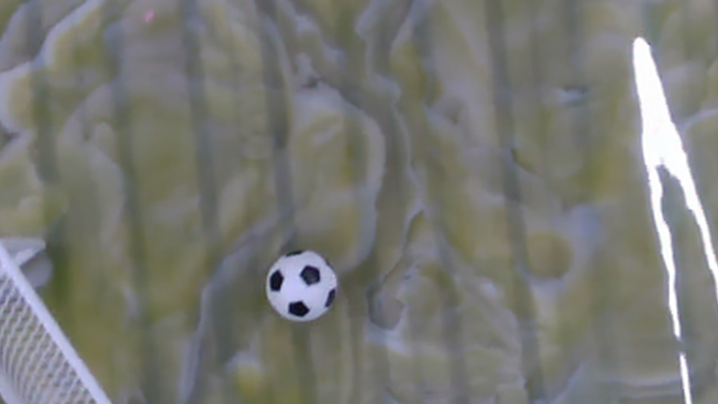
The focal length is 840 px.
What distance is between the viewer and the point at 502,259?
0.444 m

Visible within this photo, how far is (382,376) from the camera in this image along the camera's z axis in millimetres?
445

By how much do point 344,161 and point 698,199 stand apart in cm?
18.8

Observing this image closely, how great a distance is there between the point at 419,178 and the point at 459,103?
0.045m

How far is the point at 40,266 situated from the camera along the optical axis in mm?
447

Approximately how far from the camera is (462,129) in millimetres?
445

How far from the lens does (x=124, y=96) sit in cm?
44.7

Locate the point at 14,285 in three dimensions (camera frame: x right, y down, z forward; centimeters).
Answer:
(-15.9, 3.8, 39.3)

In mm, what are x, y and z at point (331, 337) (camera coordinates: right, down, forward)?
(-14, 72, 446)

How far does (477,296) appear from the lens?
0.445 metres

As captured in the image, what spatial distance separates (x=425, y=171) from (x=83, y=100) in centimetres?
18.3

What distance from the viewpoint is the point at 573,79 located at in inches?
17.48

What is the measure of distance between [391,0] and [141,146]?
6.00 inches

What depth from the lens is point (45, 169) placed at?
17.61 inches

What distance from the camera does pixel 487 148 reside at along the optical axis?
1.459ft

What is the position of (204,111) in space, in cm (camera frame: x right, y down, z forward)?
(-8.1, -4.8, 44.7)

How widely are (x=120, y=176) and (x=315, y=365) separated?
0.468ft

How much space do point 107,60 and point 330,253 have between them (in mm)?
154
